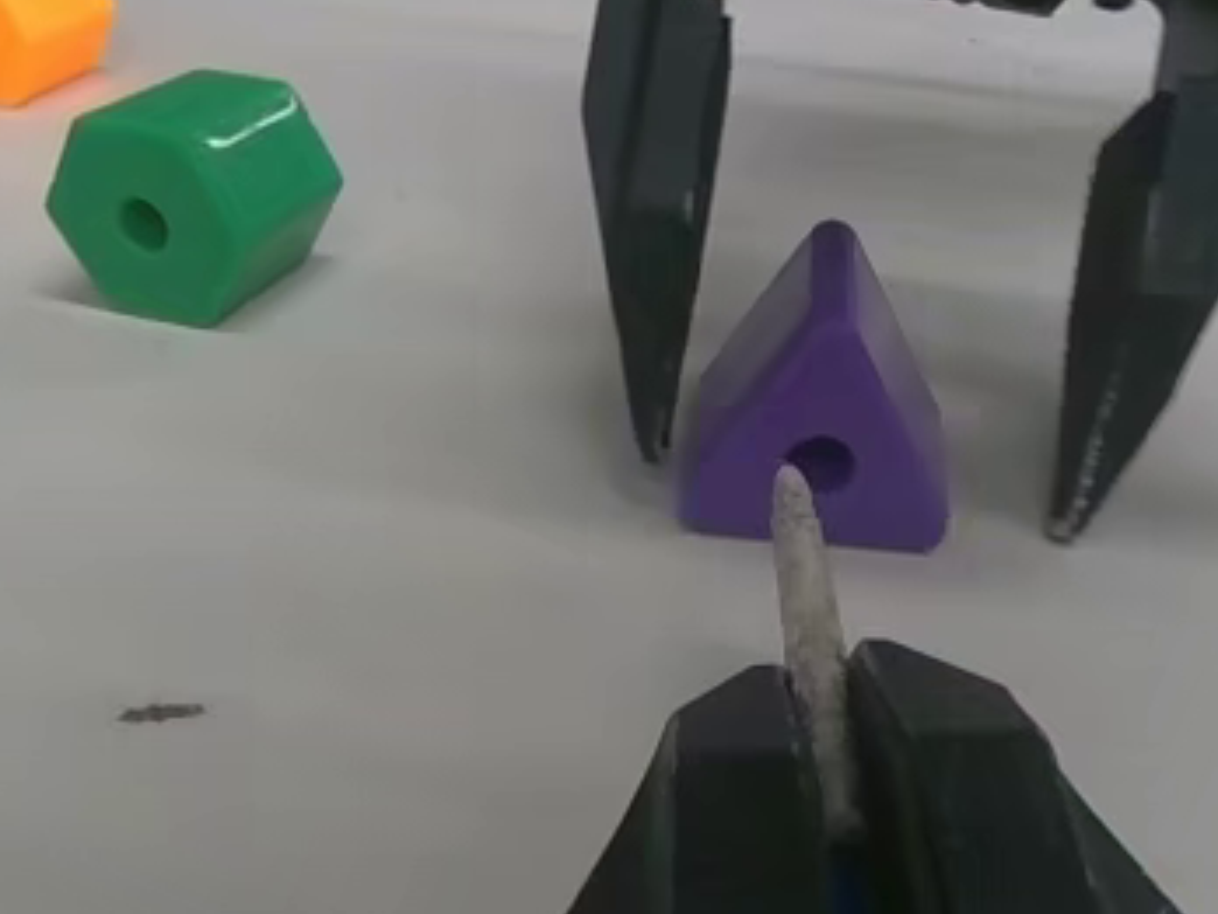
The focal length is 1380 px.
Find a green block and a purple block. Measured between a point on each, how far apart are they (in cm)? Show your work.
Green block: at (197, 187), depth ≈ 18.6 cm
Purple block: at (813, 383), depth ≈ 15.2 cm
Offset in the image plane ≈ 8.7 cm
Depth offset = 18.6 − 15.2 = 3.4 cm
Straight-line distance = √(offset in the image plane² + depth offset²) = √(8.7² + 3.4²) = 9.3 cm
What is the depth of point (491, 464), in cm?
17.3
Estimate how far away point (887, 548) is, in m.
0.161
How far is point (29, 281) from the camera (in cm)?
21.0
